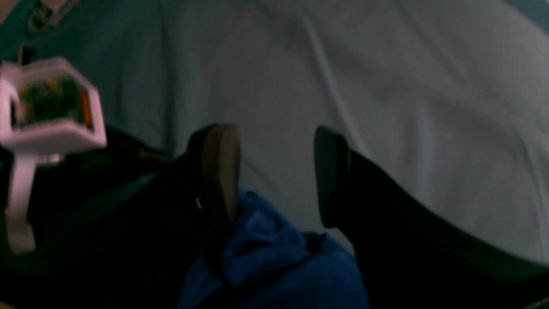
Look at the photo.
Operator: how far away is the point at 443,163 from the point at 278,259
(Unit: cm)
Robot: 17.0 centimetres
Operator: how far away is the point at 371,146 from the point at 205,102
(Unit: cm)
Robot: 16.2 centimetres
Operator: how far away is the point at 274,167 from the point at 195,88
(Unit: cm)
Robot: 11.0 centimetres
